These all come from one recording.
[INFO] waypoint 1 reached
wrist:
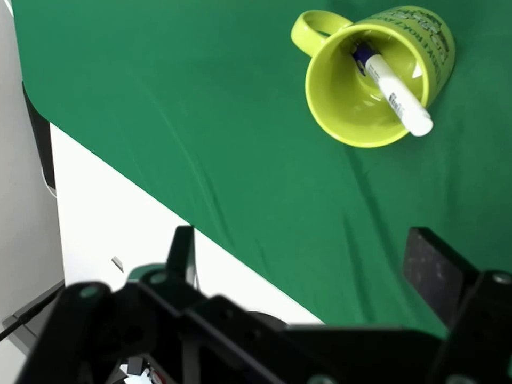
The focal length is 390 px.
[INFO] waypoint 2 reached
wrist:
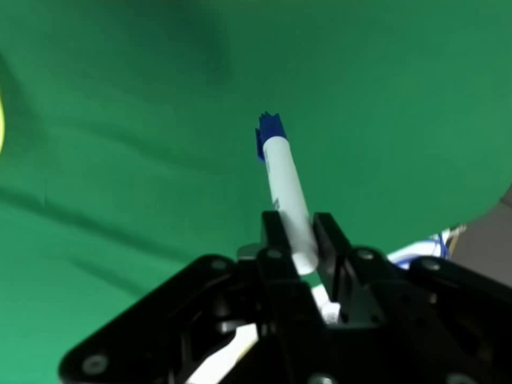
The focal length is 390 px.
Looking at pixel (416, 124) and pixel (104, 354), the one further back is pixel (416, 124).
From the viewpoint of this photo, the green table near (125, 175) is 299 mm away.
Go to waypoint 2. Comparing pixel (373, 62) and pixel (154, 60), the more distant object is pixel (373, 62).
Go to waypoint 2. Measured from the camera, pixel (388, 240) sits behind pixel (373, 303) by 474 mm.
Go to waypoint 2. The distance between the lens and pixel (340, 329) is 98 mm.
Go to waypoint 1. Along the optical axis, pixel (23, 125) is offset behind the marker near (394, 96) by 1155 mm.
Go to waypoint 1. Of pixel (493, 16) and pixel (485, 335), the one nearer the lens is pixel (485, 335).
